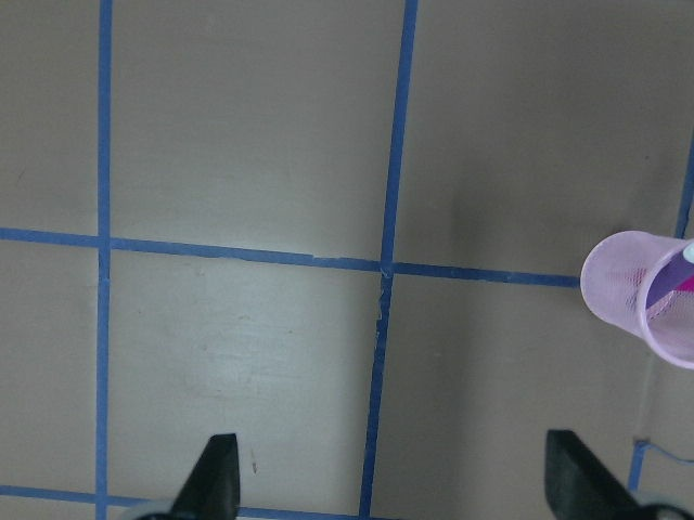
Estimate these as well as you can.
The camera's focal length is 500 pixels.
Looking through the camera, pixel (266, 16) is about 39.8 cm away.
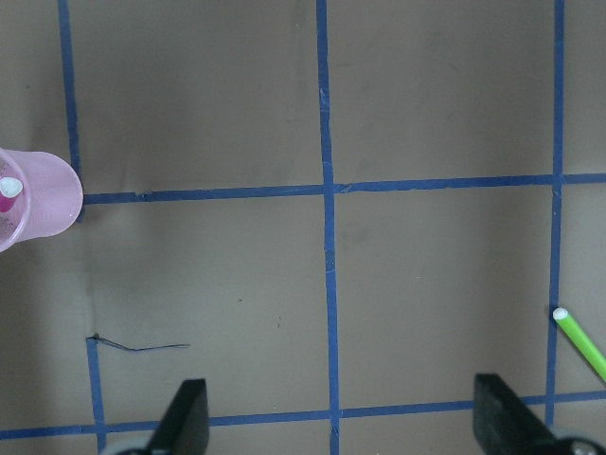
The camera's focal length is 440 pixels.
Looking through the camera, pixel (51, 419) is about 45.6 cm away.
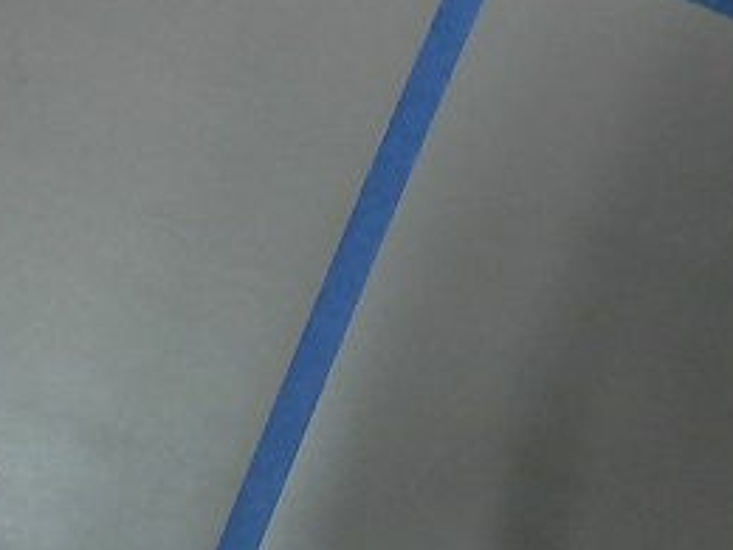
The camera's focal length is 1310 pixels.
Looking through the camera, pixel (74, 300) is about 33.0 cm away.
